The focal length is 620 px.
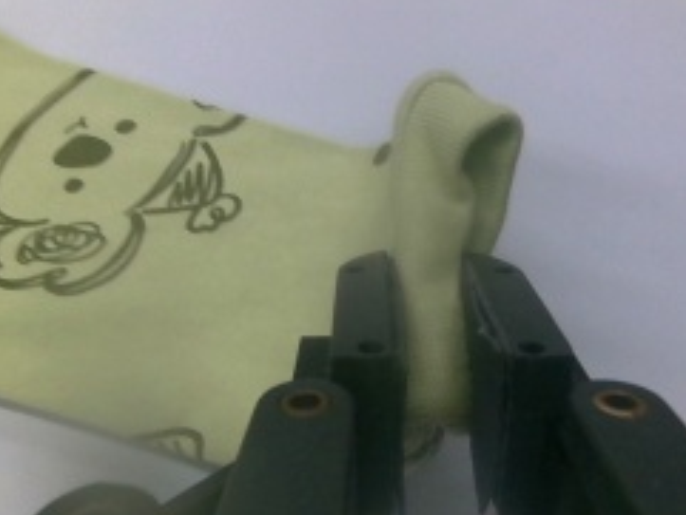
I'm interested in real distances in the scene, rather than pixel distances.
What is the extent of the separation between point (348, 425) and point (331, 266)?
0.092 metres

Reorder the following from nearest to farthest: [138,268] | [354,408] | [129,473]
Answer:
1. [354,408]
2. [129,473]
3. [138,268]

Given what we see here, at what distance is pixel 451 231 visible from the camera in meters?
0.097

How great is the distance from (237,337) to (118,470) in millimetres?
37

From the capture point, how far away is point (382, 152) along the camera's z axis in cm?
17.5

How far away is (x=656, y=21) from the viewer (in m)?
0.206

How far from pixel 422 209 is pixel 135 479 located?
3.22 inches

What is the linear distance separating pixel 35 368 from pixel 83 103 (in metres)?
0.088

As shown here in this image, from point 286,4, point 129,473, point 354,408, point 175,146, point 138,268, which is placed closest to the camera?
point 354,408

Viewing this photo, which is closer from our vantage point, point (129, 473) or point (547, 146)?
point (129, 473)

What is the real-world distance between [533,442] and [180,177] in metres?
0.129

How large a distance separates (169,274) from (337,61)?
9.1cm

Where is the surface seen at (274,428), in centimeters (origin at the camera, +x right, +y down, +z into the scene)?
(-0.7, 1.8, 6.4)

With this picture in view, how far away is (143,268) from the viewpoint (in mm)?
156

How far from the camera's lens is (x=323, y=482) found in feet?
0.183

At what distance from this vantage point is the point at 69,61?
0.203 meters

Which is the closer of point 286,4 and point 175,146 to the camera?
point 175,146

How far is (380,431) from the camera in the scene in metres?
0.075

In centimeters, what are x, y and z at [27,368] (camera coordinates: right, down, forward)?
(-7.1, 2.5, 14.1)

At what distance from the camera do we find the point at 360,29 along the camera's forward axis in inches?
8.20

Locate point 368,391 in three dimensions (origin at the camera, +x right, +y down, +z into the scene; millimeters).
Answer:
(3, 16, 74)

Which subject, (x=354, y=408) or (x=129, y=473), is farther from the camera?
(x=129, y=473)

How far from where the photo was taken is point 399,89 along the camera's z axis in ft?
0.627
